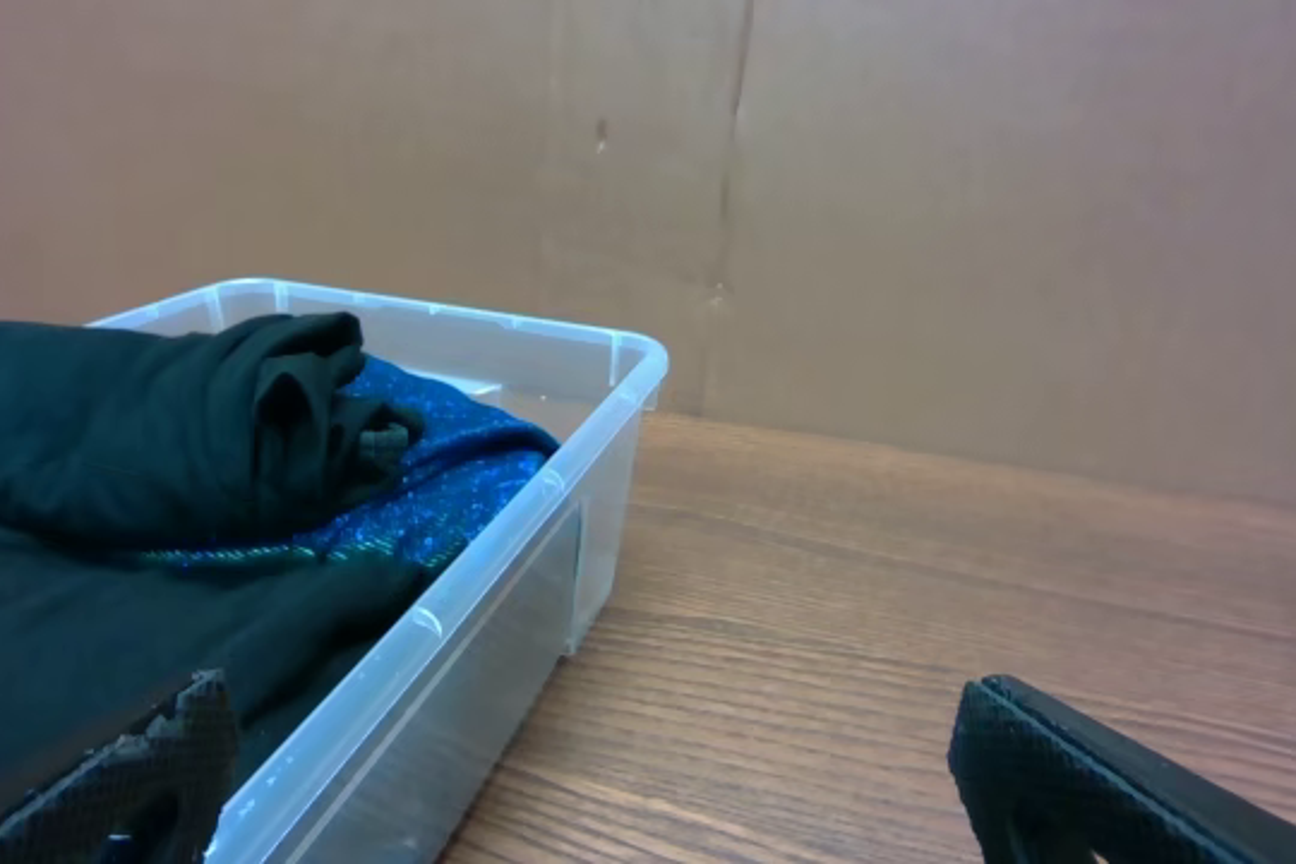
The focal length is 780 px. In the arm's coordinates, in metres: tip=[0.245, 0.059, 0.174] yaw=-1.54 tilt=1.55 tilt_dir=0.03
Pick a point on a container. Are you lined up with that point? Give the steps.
Container: at (356, 795)
Where the gripper would land, going straight down: below the picture
Gap right in the picture ≈ -0.052 m
Gap up in the picture ≈ 0.056 m
Picture right, in the arm's axes = (cos(yaw), sin(yaw)) = (cos(-1.54), sin(-1.54)) = (0.031, -1.000)
Picture up, in the arm's axes = (-sin(yaw), cos(yaw)) = (1.000, 0.031)
Move = gap right × picture right + gap up × picture up = -0.052 × (0.031, -1.000) + 0.056 × (1.000, 0.031) = (0.054, 0.054) m
New position = tip + move = (0.245, 0.059) + (0.054, 0.054) = (0.299, 0.113) m
Length of the move = √(0.054² + 0.054²) = 0.076 m
Lined up (within 0.02 m)? 0.076 ≥ 0.02, so no
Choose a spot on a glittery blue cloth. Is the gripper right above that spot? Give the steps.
Glittery blue cloth: at (481, 454)
Where the gripper would land, going straight down: below the picture
Gap right in the picture ≈ -0.044 m
Gap up in the picture ≈ 0.213 m
Picture right, in the arm's axes = (cos(yaw), sin(yaw)) = (cos(-1.54), sin(-1.54)) = (0.031, -1.000)
Picture up, in the arm's axes = (-sin(yaw), cos(yaw)) = (1.000, 0.031)
Move = gap right × picture right + gap up × picture up = -0.044 × (0.031, -1.000) + 0.213 × (1.000, 0.031) = (0.212, 0.051) m
New position = tip + move = (0.245, 0.059) + (0.212, 0.051) = (0.457, 0.110) m
Length of the move = √(0.212² + 0.051²) = 0.218 m
Lined up (within 0.02 m)? 0.218 ≥ 0.02, so no
